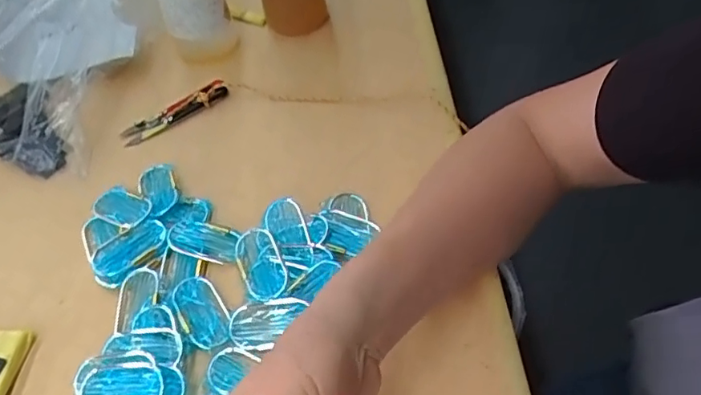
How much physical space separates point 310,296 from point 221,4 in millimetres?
319

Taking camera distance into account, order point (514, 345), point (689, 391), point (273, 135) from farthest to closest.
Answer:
point (273, 135)
point (514, 345)
point (689, 391)

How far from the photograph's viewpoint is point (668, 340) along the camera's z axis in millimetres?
299

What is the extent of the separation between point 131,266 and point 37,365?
0.09 meters

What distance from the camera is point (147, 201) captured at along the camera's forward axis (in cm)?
45.1

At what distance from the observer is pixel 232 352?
14.59 inches

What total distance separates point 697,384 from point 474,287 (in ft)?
0.45

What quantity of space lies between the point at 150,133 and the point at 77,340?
0.638 feet

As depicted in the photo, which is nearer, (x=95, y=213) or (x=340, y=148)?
(x=95, y=213)

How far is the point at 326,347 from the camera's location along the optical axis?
266 mm

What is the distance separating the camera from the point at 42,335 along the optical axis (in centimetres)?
39.3

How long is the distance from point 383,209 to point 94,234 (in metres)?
0.30

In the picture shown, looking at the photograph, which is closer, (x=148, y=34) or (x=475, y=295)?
(x=475, y=295)

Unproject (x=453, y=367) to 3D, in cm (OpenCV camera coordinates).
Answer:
(6.5, 10.8, 34.7)

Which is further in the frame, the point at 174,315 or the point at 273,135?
the point at 273,135

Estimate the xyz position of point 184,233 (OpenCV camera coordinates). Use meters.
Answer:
(-0.127, 0.027, 0.425)

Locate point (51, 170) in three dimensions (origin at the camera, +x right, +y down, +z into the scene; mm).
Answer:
(-257, -23, 479)

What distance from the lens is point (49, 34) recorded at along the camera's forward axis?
50.0 cm

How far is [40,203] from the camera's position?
1.530ft

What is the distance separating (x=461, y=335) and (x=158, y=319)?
0.680 feet

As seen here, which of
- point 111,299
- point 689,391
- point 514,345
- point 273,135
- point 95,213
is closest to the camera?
point 689,391

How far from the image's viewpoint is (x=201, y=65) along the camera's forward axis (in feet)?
1.86

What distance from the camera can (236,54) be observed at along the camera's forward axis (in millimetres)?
568
